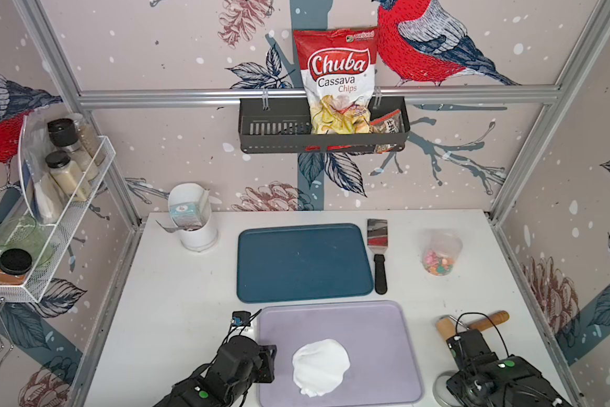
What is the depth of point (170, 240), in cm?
117.7
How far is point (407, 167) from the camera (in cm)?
116.7
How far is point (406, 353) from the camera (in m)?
0.92
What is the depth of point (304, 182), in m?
1.19
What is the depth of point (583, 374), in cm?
91.4
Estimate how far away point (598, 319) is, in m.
0.87
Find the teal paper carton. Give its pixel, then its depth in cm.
(186, 215), 106.3 cm
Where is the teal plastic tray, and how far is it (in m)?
(284, 263), 1.106 m
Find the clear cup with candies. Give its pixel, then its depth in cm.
(443, 249), 103.1 cm
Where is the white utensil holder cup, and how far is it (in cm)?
(204, 238), 111.4 cm
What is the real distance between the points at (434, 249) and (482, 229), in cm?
28.1
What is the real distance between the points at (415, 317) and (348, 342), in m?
0.19
